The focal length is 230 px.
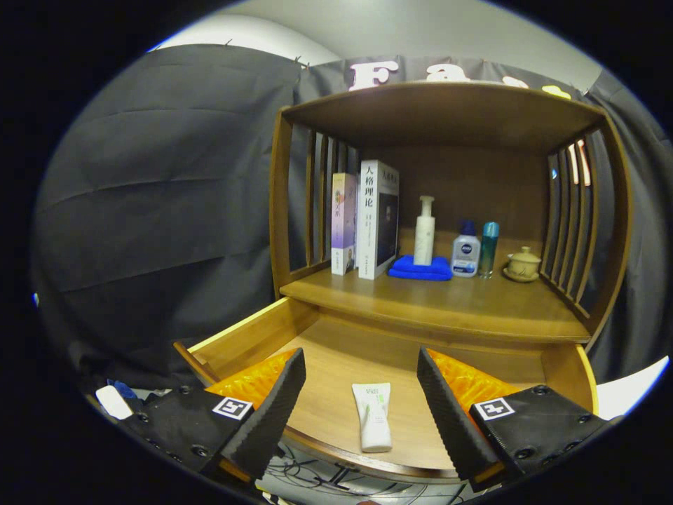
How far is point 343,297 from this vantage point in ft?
1.201

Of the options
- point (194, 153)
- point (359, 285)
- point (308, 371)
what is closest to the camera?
point (308, 371)

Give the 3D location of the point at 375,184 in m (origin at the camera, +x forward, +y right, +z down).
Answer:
(0.415, 0.071, -0.150)

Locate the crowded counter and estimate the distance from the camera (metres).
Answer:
(445, 301), 0.328 metres

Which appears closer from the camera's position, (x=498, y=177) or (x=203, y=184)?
(x=498, y=177)

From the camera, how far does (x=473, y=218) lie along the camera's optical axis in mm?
505

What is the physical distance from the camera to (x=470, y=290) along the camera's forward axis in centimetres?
36.4

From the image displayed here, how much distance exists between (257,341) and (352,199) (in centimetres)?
36.5

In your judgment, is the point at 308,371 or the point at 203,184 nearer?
the point at 308,371

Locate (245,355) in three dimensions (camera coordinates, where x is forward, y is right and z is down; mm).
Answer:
(315, -153, 185)

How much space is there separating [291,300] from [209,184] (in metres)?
0.699

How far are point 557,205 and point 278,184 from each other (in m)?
0.577

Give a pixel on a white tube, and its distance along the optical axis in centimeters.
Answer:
[374, 415], 21.4 centimeters

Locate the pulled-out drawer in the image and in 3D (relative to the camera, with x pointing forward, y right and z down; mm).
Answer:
(341, 351), at (383, 4, 205)

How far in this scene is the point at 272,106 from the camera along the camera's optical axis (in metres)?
0.885

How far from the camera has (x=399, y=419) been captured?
8.34 inches

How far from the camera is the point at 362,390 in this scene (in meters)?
0.270

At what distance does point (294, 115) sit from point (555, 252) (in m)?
0.635

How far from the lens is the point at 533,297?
0.296 metres

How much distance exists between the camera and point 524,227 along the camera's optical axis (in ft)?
1.418
